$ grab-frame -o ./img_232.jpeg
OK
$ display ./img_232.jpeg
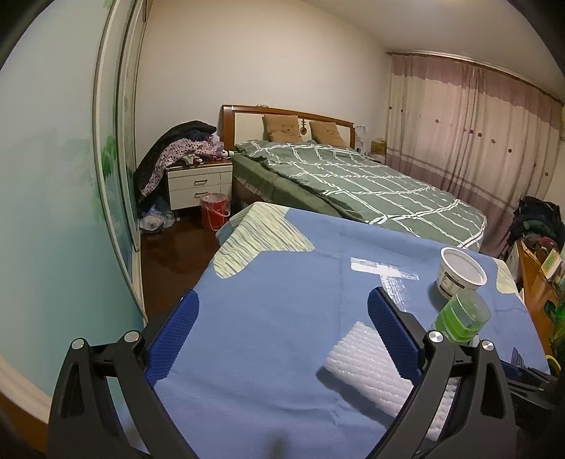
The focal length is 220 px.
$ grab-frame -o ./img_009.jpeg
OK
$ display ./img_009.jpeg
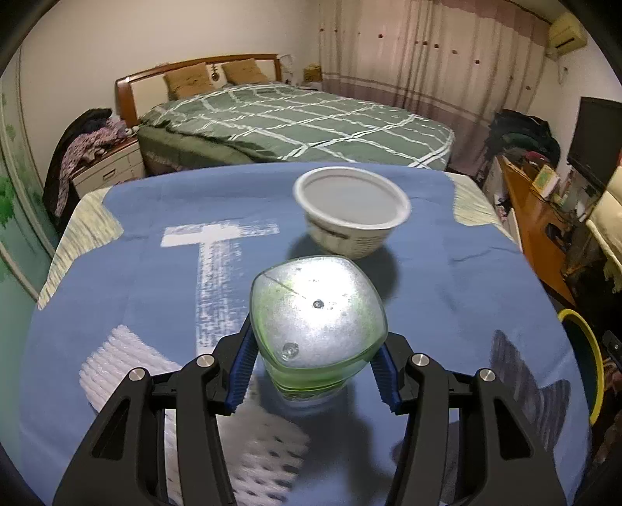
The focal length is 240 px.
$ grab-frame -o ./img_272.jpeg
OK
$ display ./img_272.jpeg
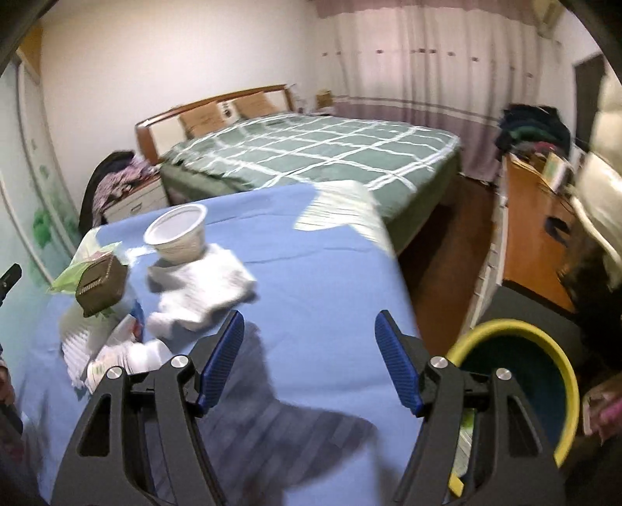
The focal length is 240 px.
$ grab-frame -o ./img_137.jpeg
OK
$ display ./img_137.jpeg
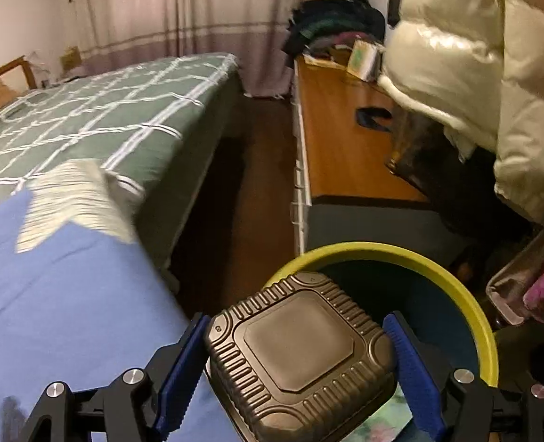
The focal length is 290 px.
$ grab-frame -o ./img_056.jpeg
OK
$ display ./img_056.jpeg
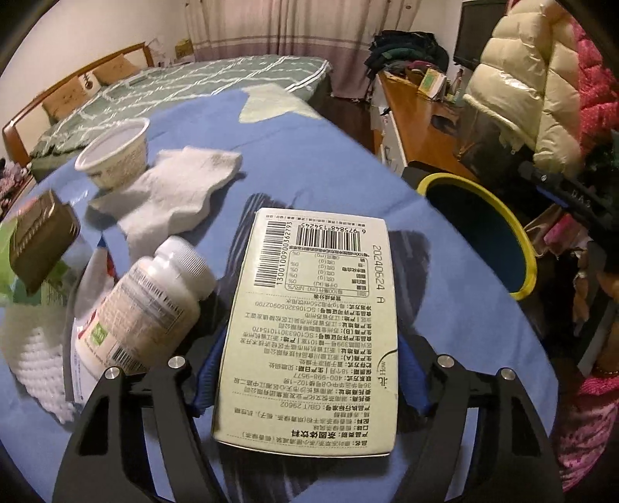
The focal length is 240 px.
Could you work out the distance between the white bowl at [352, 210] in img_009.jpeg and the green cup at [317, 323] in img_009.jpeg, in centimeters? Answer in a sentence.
My estimate is 16 centimeters.

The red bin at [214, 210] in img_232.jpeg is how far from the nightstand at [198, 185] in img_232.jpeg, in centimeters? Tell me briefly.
Somewhere around 27 centimeters.

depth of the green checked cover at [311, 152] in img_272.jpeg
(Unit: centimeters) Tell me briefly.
125 centimeters, roughly.

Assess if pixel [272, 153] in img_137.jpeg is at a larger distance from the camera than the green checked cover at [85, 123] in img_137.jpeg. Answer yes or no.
yes

